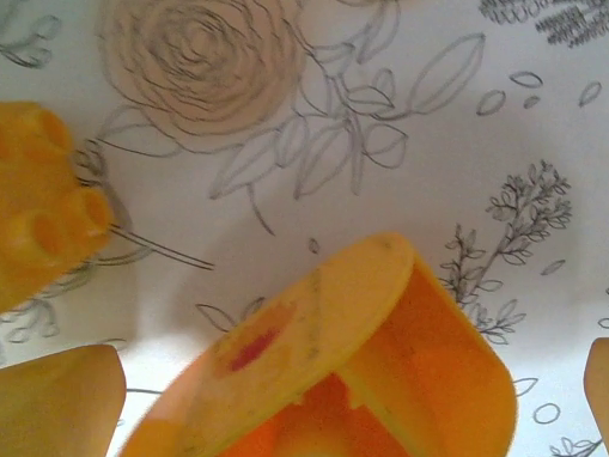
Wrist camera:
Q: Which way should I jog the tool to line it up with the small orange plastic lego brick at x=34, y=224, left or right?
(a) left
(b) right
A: a
